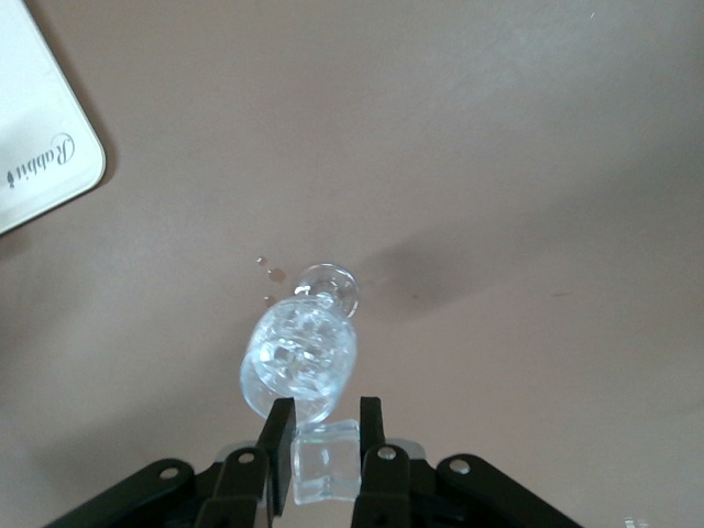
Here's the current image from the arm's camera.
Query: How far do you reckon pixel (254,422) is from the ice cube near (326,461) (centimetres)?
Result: Somewhere around 37 centimetres.
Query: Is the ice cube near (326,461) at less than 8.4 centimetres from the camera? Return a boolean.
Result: false
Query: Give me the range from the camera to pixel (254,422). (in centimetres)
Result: It's about 50 centimetres away.
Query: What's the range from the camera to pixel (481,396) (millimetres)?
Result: I'd estimate 474 millimetres.
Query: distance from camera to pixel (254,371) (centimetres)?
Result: Somewhere near 29 centimetres.
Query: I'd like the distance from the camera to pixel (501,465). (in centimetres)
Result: Pixel (501,465) sits about 49 centimetres away.
